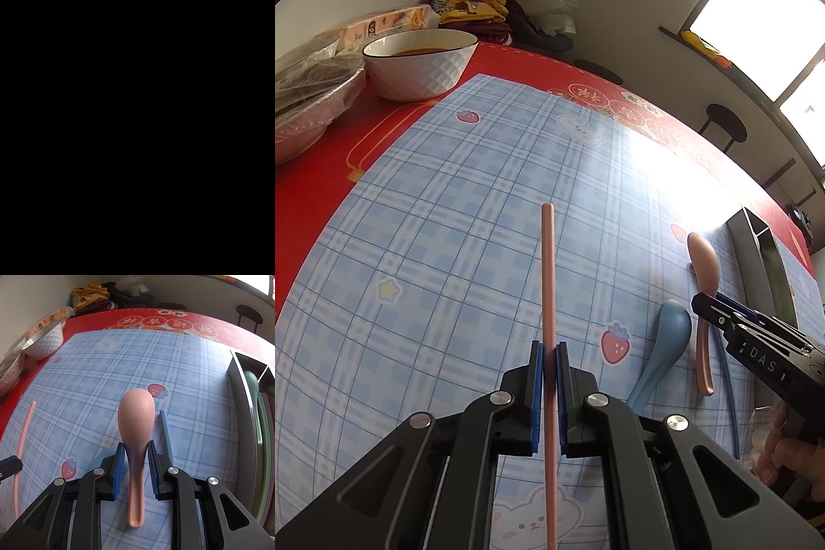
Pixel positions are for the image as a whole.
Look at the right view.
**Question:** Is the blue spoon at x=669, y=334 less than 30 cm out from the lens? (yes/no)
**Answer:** Yes

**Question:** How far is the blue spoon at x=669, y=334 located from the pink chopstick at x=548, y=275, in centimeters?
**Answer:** 11.5 cm

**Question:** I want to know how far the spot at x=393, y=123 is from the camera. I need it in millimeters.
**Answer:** 207 mm

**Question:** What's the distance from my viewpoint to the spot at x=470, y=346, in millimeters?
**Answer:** 149 mm

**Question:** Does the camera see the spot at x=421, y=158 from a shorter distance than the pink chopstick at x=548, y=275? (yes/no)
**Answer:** No

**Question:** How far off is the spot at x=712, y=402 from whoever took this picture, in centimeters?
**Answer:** 18.5 cm

